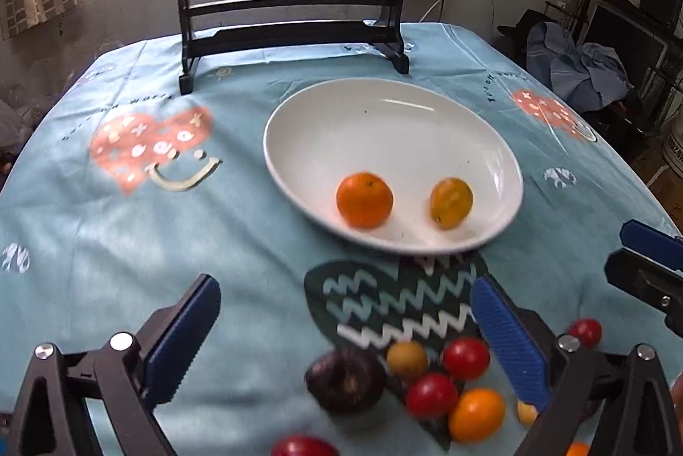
Input: Hey, quick question: would the smooth orange @ (363,195) be narrow enough for the gripper if the fingers open to 60 millimeters? Reply YES or NO.
Output: YES.
Input: Suppose the red tomato @ (465,358) doesn't move. Would the white plate @ (402,133) have to travel farther from the camera or closer to the camera to reach it?
Output: Closer.
Input: Right or left: which way would the red tomato @ (465,358) need to move to be horizontally centred in the frame?
Output: Left.
